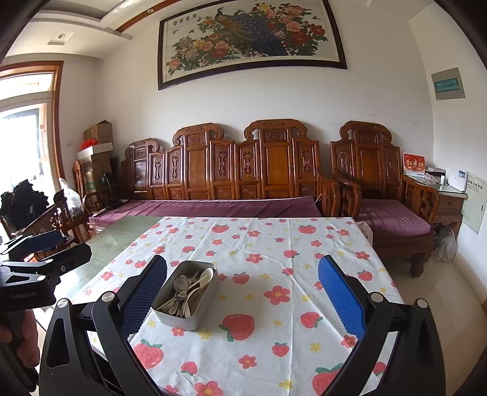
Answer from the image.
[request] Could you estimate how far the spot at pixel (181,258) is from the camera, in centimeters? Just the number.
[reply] 64.2
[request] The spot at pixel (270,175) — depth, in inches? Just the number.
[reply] 58.7
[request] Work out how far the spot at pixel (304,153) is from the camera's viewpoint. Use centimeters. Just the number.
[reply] 140.4
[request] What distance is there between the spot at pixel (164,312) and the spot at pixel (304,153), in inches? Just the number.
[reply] 55.4
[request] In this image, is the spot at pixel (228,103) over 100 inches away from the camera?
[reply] No.
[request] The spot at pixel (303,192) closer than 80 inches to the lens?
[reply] Yes.
